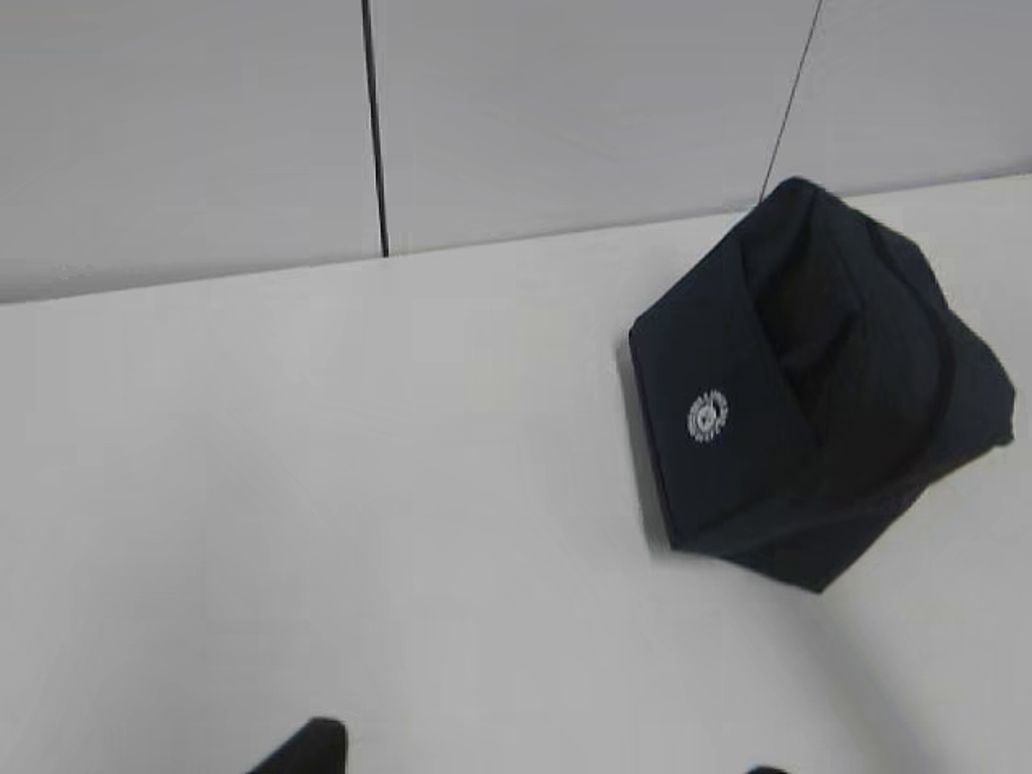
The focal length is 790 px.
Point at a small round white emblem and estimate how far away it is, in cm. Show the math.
Pixel: (708, 413)
Endpoints: (692, 436), (723, 395)
Size in the image = √((723 − 692)² + (436 − 395)²) = 51 px
Actual size ≈ 3.6 cm
Depth = focal length × actual size / size in the image = 790 × 3.6 / 51 = 55.8 cm
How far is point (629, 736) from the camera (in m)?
0.476
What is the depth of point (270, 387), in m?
0.664
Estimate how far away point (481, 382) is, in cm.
66.7
